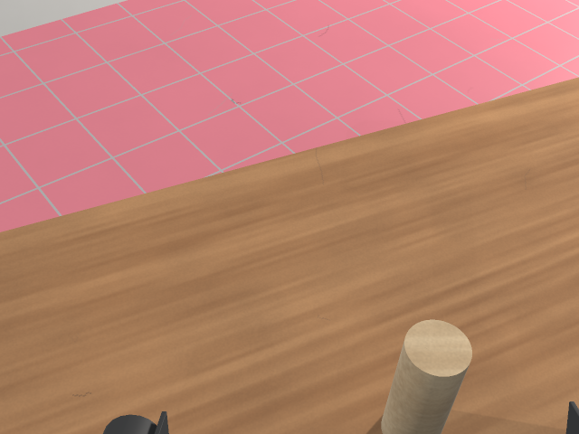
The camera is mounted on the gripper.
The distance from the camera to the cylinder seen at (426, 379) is 180 mm.
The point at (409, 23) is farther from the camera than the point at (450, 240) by 116 mm.
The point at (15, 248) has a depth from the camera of 257 mm.
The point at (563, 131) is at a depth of 325 mm.
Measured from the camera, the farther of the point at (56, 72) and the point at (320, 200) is the point at (56, 72).
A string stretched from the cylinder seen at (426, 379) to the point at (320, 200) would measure 116 mm.
